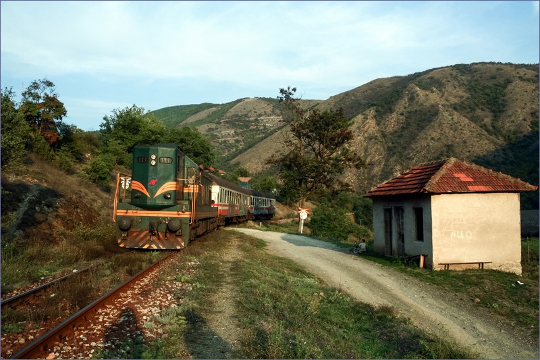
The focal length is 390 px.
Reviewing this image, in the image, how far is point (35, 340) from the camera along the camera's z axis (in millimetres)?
5215

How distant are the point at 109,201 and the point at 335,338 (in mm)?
22480

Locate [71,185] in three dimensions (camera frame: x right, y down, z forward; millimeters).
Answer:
(-12246, 334, 24094)

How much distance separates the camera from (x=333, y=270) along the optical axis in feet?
46.5

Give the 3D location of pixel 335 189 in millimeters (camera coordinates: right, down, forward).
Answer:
(6512, 945, 38969)

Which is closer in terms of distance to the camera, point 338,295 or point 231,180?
point 338,295

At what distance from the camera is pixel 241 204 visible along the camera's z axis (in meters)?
33.8

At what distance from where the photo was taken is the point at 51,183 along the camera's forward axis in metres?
21.6

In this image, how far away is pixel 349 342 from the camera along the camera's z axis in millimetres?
6641

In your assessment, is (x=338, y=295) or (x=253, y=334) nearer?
(x=253, y=334)

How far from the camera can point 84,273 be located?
10.1 m

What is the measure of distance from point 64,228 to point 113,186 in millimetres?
18202

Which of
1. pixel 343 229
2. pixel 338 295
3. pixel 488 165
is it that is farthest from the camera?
pixel 488 165

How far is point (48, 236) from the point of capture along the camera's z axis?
1513cm

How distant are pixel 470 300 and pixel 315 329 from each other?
20.0 ft

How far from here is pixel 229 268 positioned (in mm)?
12055

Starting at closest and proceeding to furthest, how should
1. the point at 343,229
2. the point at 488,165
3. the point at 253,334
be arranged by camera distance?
the point at 253,334 → the point at 343,229 → the point at 488,165

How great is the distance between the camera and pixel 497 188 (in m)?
14.0

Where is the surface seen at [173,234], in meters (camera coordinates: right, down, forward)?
(-3.43, 1.93, 13.79)

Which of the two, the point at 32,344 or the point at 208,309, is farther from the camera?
the point at 208,309

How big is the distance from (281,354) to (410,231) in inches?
438

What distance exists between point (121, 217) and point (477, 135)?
76169mm

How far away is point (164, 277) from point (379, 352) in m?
5.70
